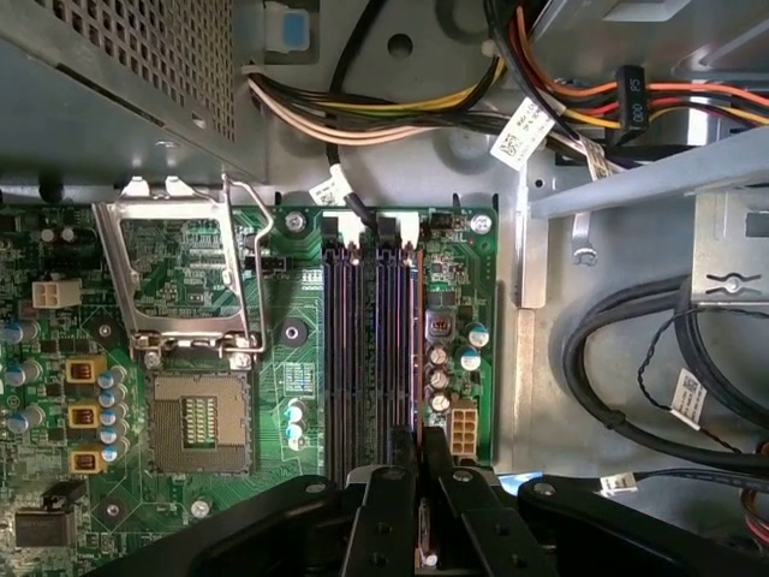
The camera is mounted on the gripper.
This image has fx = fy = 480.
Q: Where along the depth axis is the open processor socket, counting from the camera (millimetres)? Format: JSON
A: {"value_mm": 190}
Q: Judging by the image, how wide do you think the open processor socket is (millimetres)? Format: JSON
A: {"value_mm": 39}
